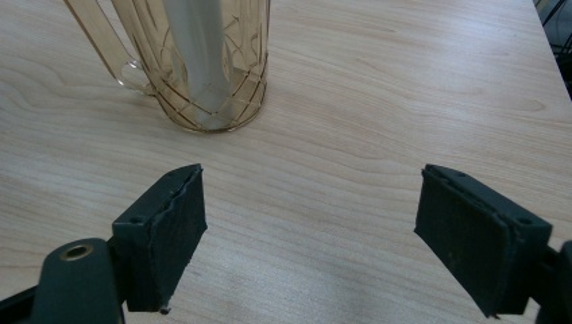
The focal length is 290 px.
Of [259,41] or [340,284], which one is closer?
[340,284]

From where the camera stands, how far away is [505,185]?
6.63 inches

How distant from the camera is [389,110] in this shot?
202mm

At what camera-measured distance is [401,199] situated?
0.526 ft

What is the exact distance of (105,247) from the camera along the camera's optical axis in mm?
62

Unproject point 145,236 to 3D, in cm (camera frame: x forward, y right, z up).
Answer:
(6.3, -3.0, -1.6)

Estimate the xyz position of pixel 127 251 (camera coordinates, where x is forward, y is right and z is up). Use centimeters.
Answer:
(6.4, -3.4, -2.0)

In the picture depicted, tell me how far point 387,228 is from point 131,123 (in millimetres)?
164

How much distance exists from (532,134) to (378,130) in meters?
0.10

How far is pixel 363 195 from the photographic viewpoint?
0.16 m

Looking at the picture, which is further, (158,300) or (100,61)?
(100,61)

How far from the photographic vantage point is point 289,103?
0.20 metres

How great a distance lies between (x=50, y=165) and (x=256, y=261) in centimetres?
12.9

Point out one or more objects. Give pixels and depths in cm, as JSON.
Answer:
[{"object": "mug", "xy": [204, 69], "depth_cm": 15.0}]

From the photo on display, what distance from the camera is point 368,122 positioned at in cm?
19.4

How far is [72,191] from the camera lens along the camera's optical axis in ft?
0.51

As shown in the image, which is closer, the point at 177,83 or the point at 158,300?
the point at 158,300

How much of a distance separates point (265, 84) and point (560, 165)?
190mm
